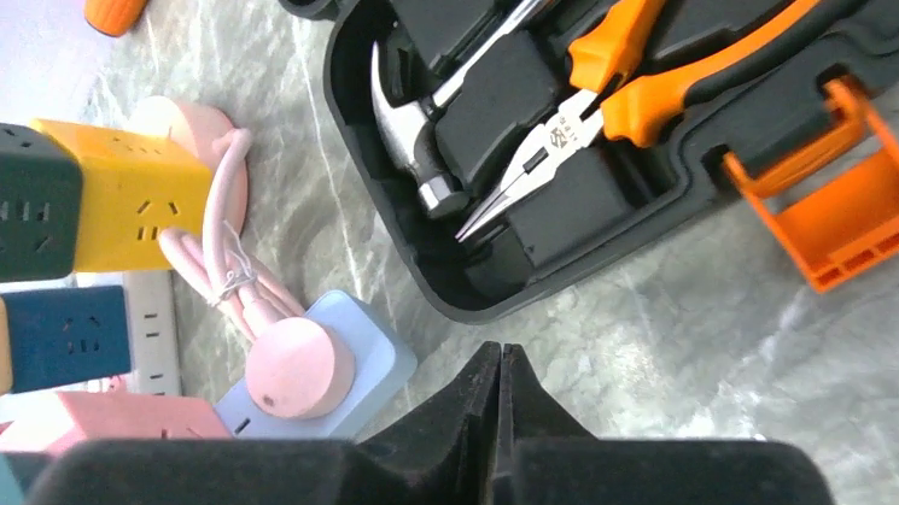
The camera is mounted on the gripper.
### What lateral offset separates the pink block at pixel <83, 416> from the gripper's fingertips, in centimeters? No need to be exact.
For the pink block at pixel <83, 416>: 12 cm left.

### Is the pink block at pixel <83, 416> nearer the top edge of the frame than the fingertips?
No.

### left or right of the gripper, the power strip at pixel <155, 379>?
Left for the power strip at pixel <155, 379>.

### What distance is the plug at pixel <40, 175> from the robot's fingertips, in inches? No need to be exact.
About 8 in straight-line.

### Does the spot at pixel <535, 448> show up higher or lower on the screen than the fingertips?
The spot at pixel <535, 448> is lower in the image.

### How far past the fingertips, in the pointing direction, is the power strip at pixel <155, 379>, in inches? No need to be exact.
4 in more.

